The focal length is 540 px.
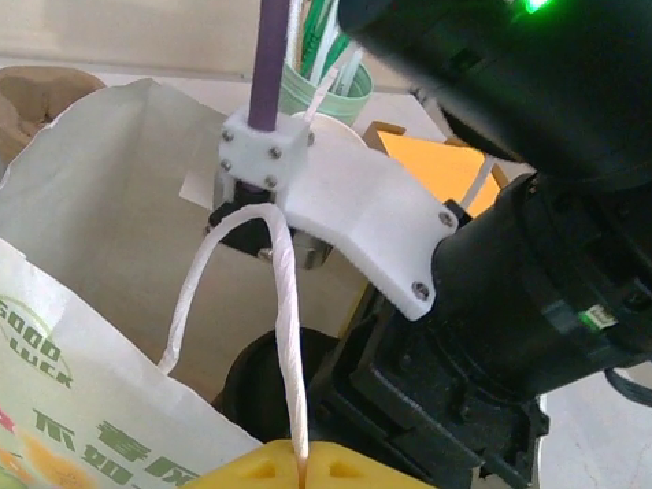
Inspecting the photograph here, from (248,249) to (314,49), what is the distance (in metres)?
0.440

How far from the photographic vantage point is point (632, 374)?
0.787 meters

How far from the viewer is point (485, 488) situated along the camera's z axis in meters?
0.211

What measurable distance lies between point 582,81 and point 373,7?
0.035 m

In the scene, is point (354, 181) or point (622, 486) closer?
point (354, 181)

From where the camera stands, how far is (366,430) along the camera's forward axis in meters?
0.152

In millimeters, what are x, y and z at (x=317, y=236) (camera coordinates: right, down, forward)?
(-3, -2, 155)

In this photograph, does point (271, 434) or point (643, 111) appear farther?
point (271, 434)

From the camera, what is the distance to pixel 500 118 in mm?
94

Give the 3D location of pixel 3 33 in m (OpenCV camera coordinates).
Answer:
(-0.354, -0.232, 0.579)

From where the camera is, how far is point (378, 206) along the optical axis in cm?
16.8

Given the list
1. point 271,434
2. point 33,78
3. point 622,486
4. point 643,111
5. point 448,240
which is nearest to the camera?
point 643,111

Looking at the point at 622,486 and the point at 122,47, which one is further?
the point at 122,47

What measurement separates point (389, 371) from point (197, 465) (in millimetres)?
70

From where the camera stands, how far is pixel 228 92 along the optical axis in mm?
721

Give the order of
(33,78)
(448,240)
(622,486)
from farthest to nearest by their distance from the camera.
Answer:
1. (622,486)
2. (33,78)
3. (448,240)

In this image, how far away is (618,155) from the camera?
0.095m

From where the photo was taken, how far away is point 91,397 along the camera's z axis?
0.538 ft

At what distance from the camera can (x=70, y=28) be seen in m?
0.613

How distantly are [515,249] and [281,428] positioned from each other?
11.9cm

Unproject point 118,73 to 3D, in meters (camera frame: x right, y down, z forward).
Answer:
(-0.255, -0.209, 0.655)

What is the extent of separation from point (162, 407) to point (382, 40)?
0.381 feet

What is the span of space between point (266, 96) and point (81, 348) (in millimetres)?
89
